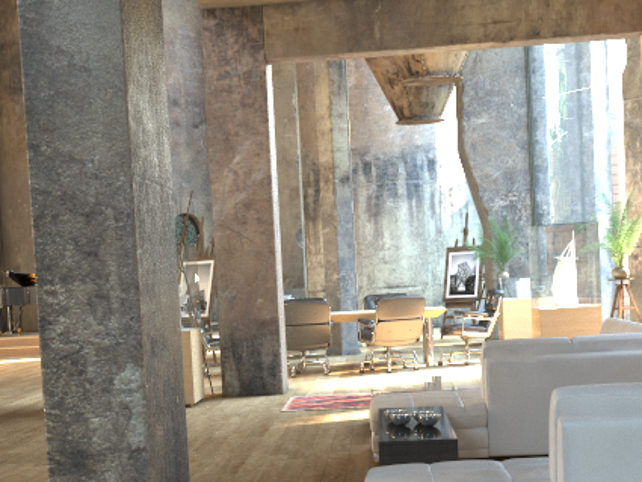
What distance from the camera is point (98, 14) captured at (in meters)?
5.63

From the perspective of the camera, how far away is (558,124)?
57694mm

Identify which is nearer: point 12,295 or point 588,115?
point 12,295

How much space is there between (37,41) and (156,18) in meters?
1.01

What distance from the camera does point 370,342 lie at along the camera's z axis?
1542 cm

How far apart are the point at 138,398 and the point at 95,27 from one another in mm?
1563

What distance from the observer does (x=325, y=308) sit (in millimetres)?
15370

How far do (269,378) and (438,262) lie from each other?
13984 mm

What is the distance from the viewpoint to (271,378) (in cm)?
1325

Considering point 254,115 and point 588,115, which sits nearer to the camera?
point 254,115

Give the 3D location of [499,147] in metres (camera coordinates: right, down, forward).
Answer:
(2.56, -1.33, 19.65)

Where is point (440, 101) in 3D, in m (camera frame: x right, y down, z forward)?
(1.95, -2.26, 22.44)

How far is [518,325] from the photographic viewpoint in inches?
692

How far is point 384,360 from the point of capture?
15699 millimetres

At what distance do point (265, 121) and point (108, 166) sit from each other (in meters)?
7.76

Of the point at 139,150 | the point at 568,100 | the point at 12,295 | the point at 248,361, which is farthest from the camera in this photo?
the point at 568,100

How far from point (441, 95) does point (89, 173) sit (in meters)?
17.2

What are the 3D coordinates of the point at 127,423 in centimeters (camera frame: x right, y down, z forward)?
(-82, 78, 558)

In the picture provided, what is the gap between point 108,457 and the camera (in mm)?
5581

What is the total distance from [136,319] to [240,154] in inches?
308

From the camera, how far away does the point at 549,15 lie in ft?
43.4

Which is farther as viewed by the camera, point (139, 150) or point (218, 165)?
point (218, 165)

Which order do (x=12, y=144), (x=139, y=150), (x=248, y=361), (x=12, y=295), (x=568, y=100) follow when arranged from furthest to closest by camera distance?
(x=568, y=100) → (x=12, y=144) → (x=12, y=295) → (x=248, y=361) → (x=139, y=150)
